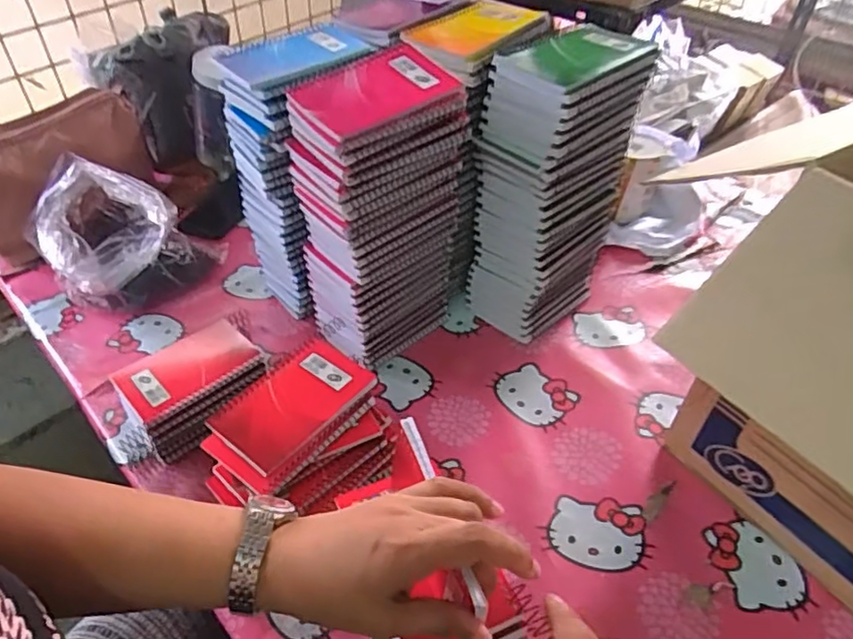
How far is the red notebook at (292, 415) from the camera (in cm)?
53.8
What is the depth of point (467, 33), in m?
0.602
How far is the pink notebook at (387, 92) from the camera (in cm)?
53.0
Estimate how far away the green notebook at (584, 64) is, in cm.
56.0
